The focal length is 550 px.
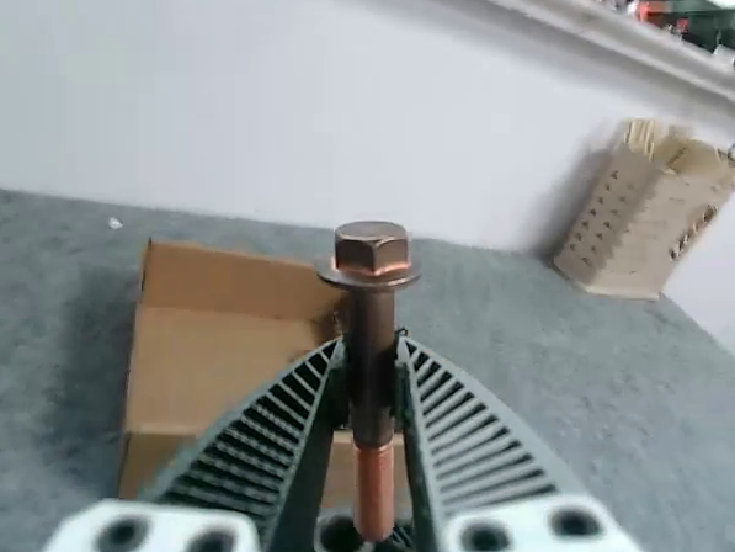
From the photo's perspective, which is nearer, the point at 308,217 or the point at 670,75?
the point at 308,217

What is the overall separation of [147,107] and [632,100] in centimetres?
48.5

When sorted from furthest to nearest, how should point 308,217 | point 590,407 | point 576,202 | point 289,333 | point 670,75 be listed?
point 576,202 > point 670,75 > point 308,217 > point 590,407 > point 289,333

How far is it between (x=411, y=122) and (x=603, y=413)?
0.308m

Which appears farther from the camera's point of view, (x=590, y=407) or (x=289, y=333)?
(x=590, y=407)

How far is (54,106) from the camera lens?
40.4 centimetres

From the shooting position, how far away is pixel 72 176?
1.437 feet

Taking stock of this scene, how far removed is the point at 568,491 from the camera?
81 mm

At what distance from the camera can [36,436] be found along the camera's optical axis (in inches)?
10.86

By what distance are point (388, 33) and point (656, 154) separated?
0.348 m

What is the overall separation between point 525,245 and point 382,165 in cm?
23.3

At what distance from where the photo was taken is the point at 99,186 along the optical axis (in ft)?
1.476

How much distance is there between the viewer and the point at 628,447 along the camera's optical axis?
1.479ft

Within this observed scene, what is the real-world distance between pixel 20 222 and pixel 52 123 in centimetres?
7.6

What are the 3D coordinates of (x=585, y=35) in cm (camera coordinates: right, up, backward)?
(19.6, 21.7, -49.9)

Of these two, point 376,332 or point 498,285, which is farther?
point 498,285

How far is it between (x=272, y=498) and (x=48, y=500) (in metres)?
0.221

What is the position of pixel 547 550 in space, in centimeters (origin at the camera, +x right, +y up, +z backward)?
(2.2, -3.4, -7.0)

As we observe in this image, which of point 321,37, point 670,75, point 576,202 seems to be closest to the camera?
point 321,37

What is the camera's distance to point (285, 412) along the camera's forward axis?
0.105m

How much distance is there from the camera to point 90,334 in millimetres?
344

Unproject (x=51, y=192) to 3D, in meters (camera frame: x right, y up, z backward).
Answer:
(-0.248, 0.065, -0.439)

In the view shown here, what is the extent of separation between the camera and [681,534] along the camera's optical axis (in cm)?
38.9
